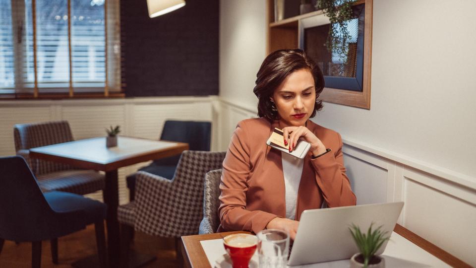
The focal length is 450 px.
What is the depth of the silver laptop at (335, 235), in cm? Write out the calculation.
Opposite edges: (288, 264), (403, 202)
Real size ≈ 36.0 cm
Size in the image = √((403 − 288)² + (264 − 202)²) = 131 px
Depth = focal length × real size / size in the image = 450 × 36.0 / 131 = 123.7 cm
